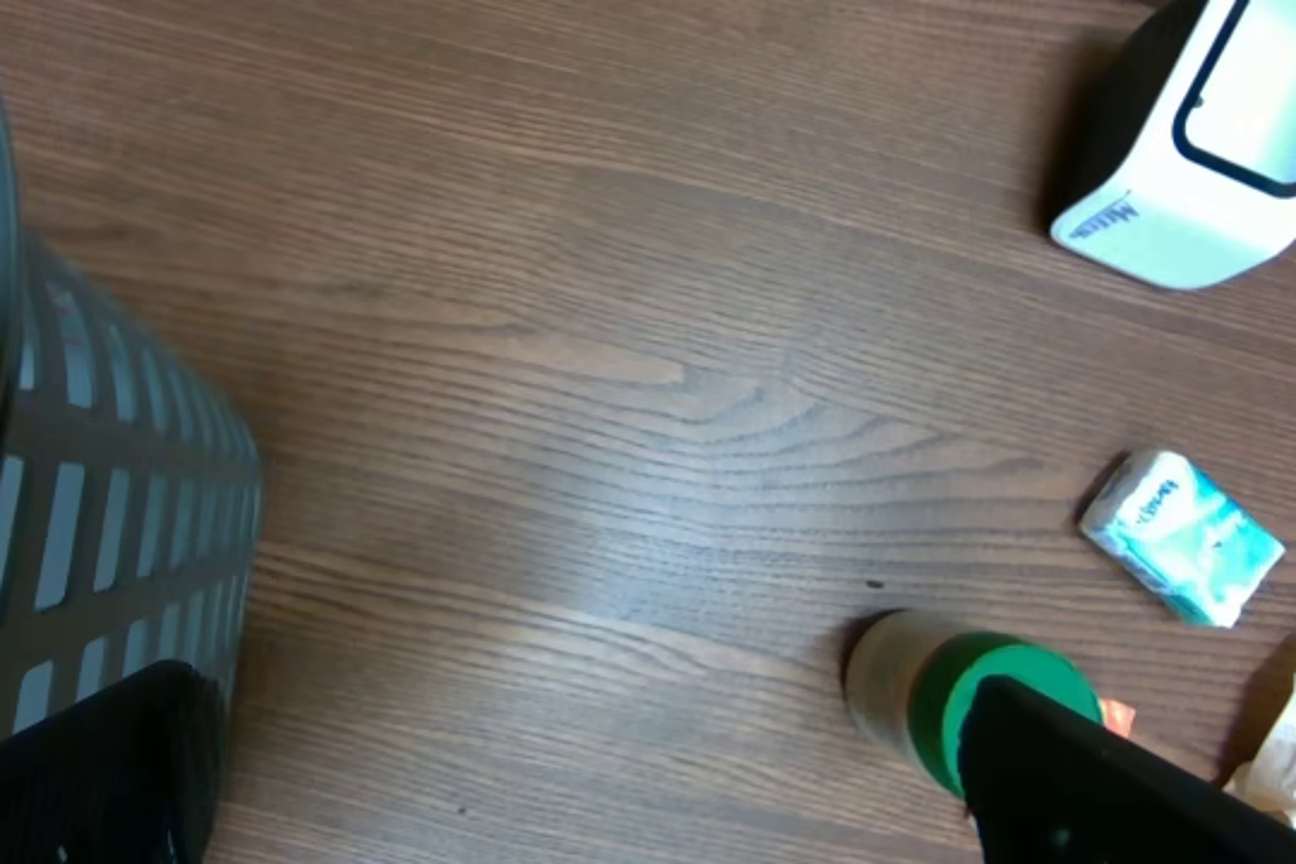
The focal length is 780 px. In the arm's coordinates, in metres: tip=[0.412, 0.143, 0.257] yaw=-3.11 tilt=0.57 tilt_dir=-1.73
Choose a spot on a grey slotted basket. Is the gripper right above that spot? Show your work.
Grey slotted basket: at (116, 541)
Spot straight below the gripper: (515, 566)
Gap right in the picture ≈ -0.093 m
Gap up in the picture ≈ 0.018 m
Picture right, in the arm's axes = (cos(yaw), sin(yaw)) = (cos(-3.11), sin(-3.11)) = (-1.000, -0.032)
Picture up, in the arm's axes = (-sin(yaw), cos(yaw)) = (0.032, -1.000)
Move = gap right × picture right + gap up × picture up = -0.093 × (-1.000, -0.032) + 0.018 × (0.032, -1.000) = (0.094, -0.015) m
New position = tip + move = (0.412, 0.143) + (0.094, -0.015) = (0.506, 0.128) m
Distance to move = √(0.094² + (-0.015)²) = 0.095 m
Lined up (within 0.02 m)? 0.095 ≥ 0.02, so no
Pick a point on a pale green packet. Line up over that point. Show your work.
Pale green packet: at (1162, 519)
Spot straight below the gripper: (515, 566)
Gap right in the picture ≈ 0.301 m
Gap up in the picture ≈ 0.023 m
Picture right, in the arm's axes = (cos(yaw), sin(yaw)) = (cos(-3.11), sin(-3.11)) = (-1.000, -0.032)
Picture up, in the arm's axes = (-sin(yaw), cos(yaw)) = (0.032, -1.000)
Move = gap right × picture right + gap up × picture up = 0.301 × (-1.000, -0.032) + 0.023 × (0.032, -1.000) = (-0.300, -0.033) m
New position = tip + move = (0.412, 0.143) + (-0.300, -0.033) = (0.112, 0.110) m
Distance to move = √((-0.300)² + (-0.033)²) = 0.302 m
Lined up before moving (within 0.02 m)? 0.302 ≥ 0.02, so no
